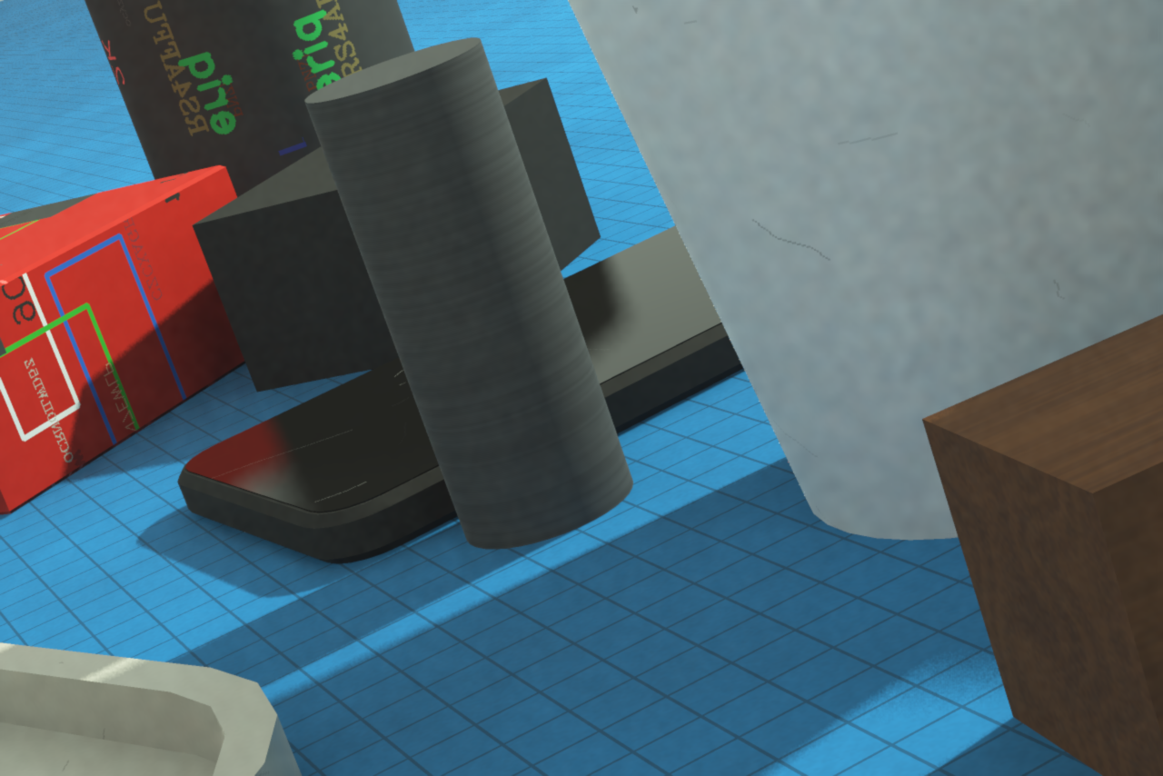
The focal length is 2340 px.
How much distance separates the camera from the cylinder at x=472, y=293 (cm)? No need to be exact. Estimated at 31 centimetres.
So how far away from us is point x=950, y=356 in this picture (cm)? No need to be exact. Somewhere near 26 centimetres.
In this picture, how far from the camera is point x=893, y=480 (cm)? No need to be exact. I'd estimate 27 centimetres.
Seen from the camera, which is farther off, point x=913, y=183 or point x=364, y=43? Looks like point x=364, y=43.
